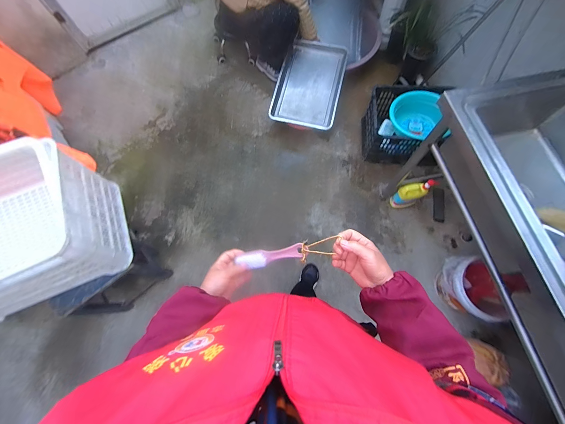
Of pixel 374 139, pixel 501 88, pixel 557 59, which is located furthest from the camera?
pixel 374 139

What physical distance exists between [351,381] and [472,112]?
0.89m

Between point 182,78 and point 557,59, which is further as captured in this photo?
point 182,78

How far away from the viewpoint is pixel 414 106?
141.3 centimetres

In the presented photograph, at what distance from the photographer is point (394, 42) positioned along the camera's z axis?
5.614 ft

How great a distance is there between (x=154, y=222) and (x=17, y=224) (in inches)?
22.99

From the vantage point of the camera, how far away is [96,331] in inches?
52.00

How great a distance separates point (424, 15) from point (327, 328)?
180.7cm

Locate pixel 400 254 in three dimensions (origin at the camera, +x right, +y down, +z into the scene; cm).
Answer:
(64.3, 23.0, 137.8)

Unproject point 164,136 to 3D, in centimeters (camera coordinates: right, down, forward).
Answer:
(-76.0, -48.8, 163.4)

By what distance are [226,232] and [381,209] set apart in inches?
35.35

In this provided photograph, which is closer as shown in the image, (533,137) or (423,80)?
(533,137)

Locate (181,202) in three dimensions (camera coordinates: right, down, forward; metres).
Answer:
(-0.607, -0.056, 1.518)

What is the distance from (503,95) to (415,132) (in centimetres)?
69.3

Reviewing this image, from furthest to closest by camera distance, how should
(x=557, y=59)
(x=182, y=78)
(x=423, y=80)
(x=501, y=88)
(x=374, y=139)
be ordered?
(x=182, y=78)
(x=423, y=80)
(x=374, y=139)
(x=557, y=59)
(x=501, y=88)

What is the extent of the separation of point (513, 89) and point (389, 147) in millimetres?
650

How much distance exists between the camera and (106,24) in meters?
1.71

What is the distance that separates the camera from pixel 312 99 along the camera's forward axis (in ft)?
5.06

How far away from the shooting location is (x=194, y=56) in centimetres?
179.4

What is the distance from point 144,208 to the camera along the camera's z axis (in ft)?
4.93

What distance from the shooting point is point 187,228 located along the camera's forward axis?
1.46m

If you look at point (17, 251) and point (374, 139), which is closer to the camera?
point (17, 251)

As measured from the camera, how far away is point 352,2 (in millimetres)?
1688
